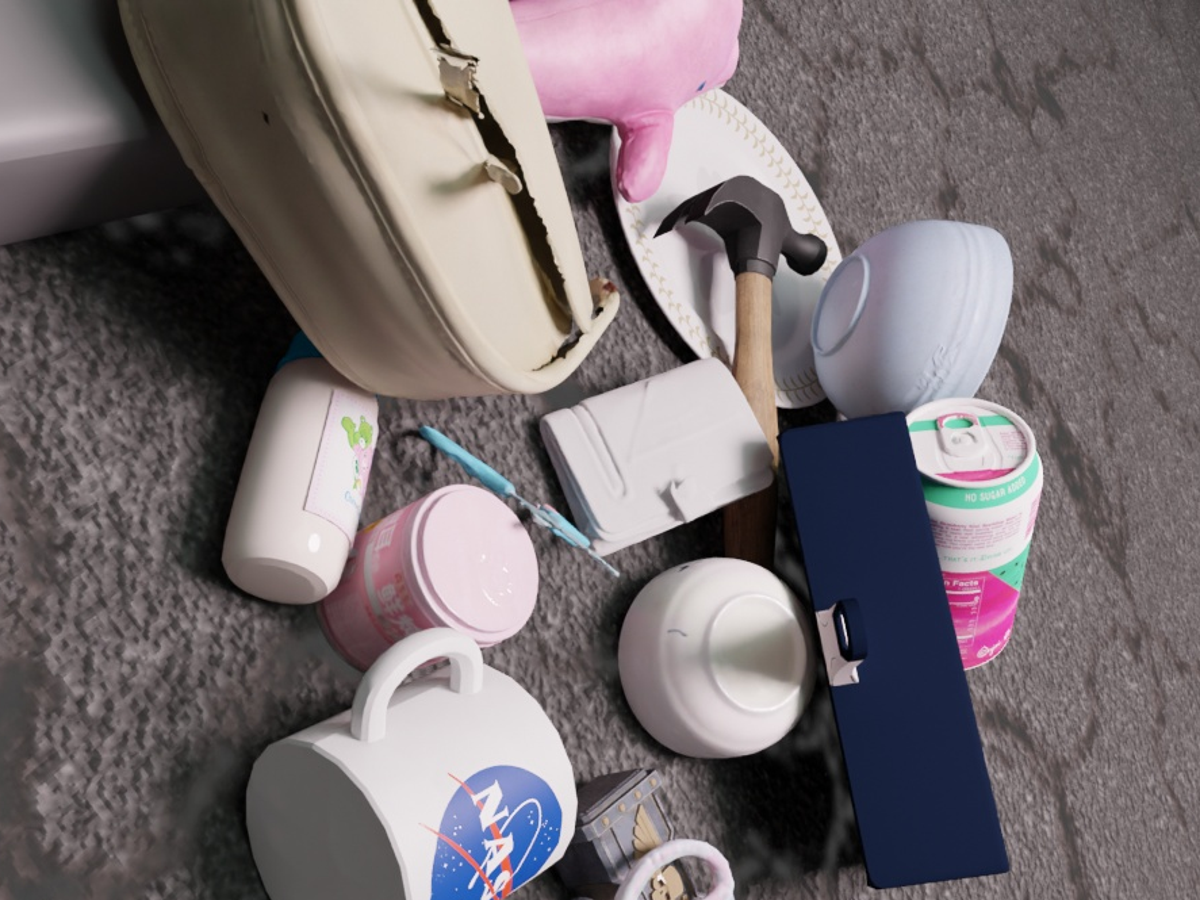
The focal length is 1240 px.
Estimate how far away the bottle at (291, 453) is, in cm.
52.8
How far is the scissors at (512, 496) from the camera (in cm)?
57.6
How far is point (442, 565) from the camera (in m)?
0.492
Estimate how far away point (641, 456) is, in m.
0.646
